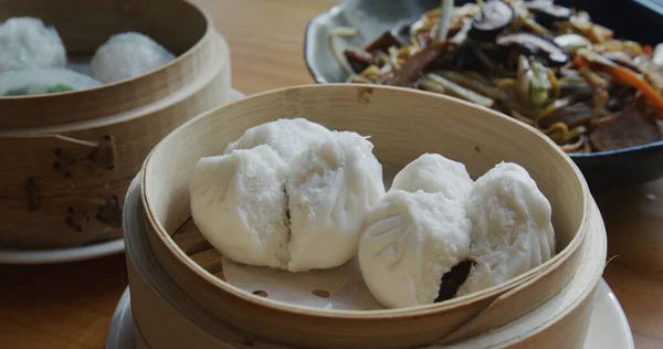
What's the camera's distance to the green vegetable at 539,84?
63.4 centimeters
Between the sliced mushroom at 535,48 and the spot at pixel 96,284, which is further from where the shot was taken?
the sliced mushroom at 535,48
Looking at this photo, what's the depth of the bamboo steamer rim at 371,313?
35.7 centimeters
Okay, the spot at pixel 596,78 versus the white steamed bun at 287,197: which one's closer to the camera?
the white steamed bun at 287,197
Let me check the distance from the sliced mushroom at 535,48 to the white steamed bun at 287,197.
27.5 centimeters
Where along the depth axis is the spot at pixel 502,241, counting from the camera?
40.7 centimeters
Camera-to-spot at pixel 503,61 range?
67.2 centimeters
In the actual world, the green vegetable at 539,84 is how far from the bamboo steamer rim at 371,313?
31.4 centimeters
